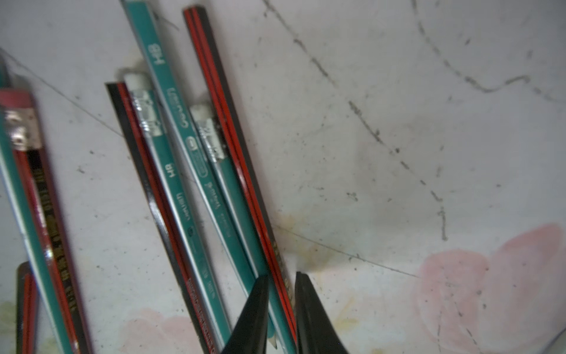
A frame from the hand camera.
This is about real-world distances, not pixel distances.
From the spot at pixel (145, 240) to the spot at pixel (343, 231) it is 10 centimeters.
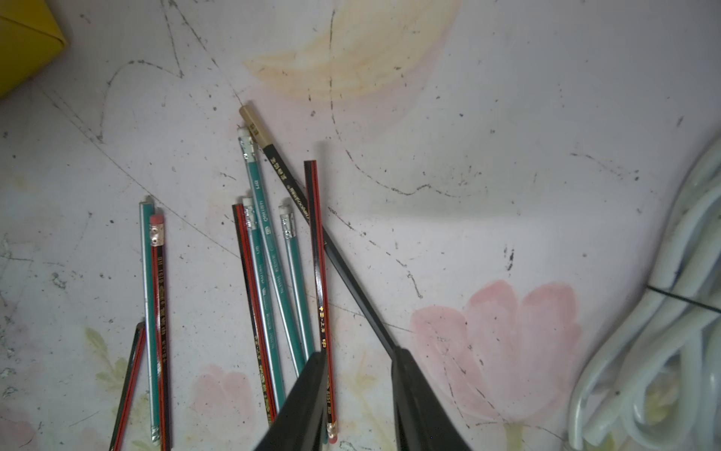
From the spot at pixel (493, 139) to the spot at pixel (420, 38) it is 7 centimeters.
